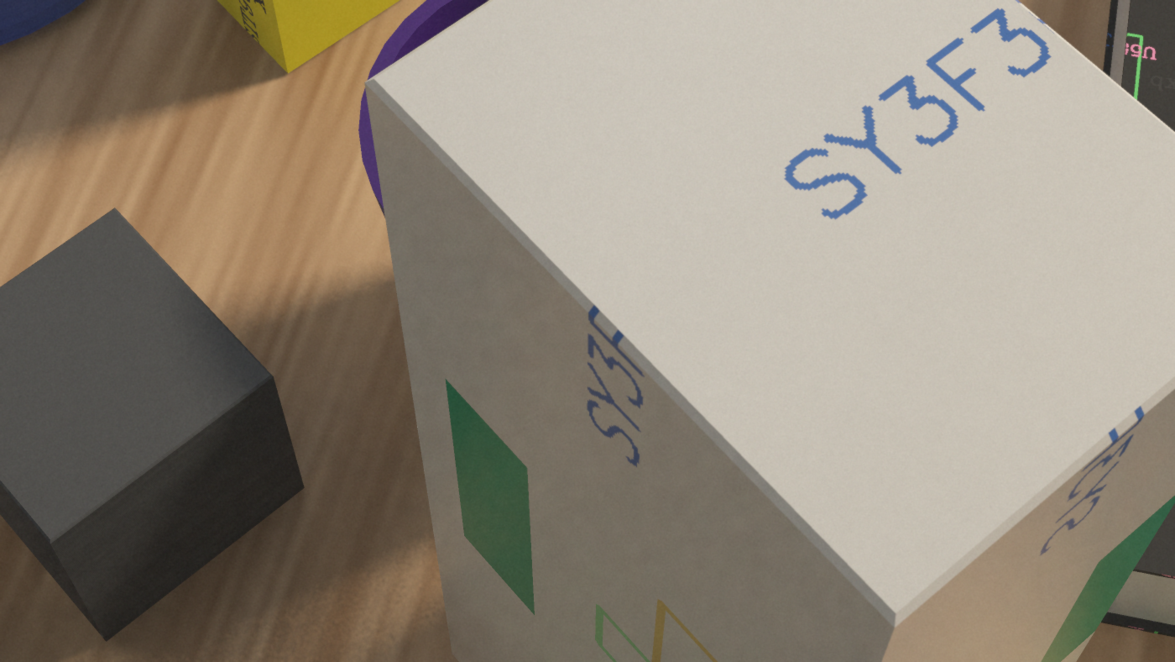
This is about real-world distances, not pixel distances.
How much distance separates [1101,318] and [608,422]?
54 millimetres

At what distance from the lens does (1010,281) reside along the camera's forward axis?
8.24 inches

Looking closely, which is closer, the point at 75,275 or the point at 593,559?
the point at 593,559

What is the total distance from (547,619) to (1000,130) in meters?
0.117

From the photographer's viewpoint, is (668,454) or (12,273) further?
(12,273)

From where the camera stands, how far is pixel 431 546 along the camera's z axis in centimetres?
39.0

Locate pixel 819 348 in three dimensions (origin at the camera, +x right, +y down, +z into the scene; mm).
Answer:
(23, 2, 205)

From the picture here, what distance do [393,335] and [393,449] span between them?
26 mm

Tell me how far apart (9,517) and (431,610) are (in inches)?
3.15

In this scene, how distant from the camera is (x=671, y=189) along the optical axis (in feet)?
0.704

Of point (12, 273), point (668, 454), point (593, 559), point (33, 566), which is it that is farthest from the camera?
point (12, 273)

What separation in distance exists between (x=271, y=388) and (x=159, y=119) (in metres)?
0.105

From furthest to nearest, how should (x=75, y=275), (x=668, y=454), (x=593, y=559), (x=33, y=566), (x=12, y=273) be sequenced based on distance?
(x=12, y=273) > (x=33, y=566) > (x=75, y=275) > (x=593, y=559) > (x=668, y=454)

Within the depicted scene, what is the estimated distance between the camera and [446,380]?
0.268 m

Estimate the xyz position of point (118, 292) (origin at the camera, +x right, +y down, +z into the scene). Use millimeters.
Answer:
(-84, -7, 362)

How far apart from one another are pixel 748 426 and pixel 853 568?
0.058 feet

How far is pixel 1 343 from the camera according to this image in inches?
14.07

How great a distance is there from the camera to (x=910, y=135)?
0.715 feet

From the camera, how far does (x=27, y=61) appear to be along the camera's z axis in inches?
17.53

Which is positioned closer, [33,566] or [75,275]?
[75,275]

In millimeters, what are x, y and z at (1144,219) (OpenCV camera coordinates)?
(58, -12, 213)

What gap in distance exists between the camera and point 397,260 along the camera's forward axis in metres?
0.253

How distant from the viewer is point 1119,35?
0.441 metres
